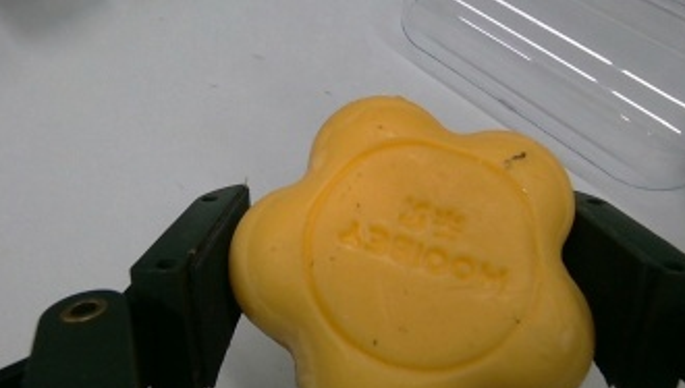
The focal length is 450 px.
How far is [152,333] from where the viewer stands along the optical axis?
67mm

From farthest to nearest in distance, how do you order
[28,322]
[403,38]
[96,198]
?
1. [403,38]
2. [96,198]
3. [28,322]

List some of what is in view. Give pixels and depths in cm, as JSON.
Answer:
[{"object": "soap bar", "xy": [416, 262], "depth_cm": 6.1}]

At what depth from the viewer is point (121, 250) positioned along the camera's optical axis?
0.501 feet

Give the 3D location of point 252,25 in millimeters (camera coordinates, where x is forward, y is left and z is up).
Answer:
(199, 39, 74)

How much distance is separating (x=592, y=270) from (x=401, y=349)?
41 mm

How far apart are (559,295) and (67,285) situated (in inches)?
5.83

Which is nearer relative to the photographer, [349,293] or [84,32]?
[349,293]

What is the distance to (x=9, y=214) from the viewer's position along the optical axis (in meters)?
0.16

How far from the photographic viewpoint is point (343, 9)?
200mm

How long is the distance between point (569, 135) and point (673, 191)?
3.8 centimetres

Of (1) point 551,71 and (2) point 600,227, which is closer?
(2) point 600,227

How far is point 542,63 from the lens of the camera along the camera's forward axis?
0.18 m

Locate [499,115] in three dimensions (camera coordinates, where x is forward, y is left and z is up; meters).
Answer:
(0.167, -0.059, 0.029)

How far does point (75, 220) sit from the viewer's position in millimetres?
159

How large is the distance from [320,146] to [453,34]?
0.454 feet

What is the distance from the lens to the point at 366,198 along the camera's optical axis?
6.4 centimetres

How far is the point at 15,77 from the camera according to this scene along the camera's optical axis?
194 mm
